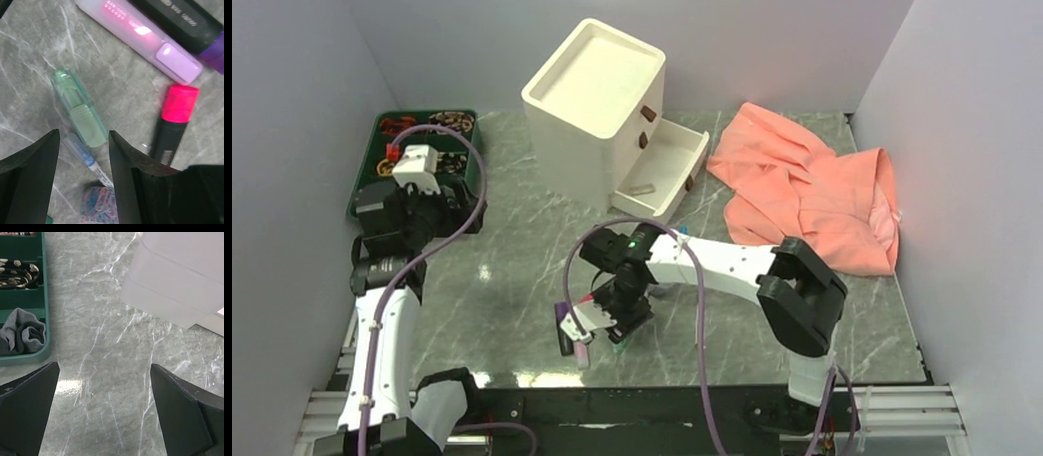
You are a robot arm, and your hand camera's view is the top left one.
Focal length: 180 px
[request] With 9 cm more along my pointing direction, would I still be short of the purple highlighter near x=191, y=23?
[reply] No
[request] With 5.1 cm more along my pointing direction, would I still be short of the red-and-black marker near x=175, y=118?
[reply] No
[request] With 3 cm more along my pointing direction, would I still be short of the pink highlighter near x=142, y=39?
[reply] Yes
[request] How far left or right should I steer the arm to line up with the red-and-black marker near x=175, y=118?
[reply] I'd say 8.5 cm to the right.
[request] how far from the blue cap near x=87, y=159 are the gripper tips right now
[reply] About 6.1 cm straight-line.
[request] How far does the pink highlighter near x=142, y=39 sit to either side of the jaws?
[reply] It comes to 4.6 cm to the right.
